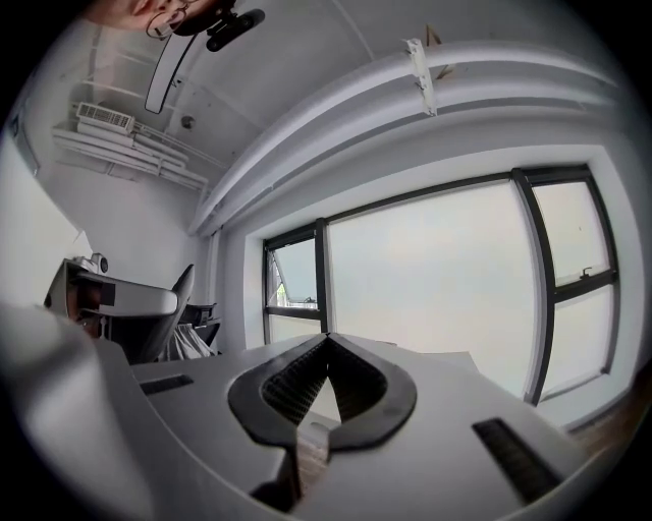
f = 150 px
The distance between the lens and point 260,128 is 162.6 cm.
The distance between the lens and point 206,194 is 181.9 cm.
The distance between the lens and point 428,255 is 97.0 cm.
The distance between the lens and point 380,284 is 113.4 cm.
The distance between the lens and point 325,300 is 128.3 cm.
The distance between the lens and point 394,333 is 102.0 cm.
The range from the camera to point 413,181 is 89.7 cm.
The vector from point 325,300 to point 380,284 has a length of 47.7 cm.
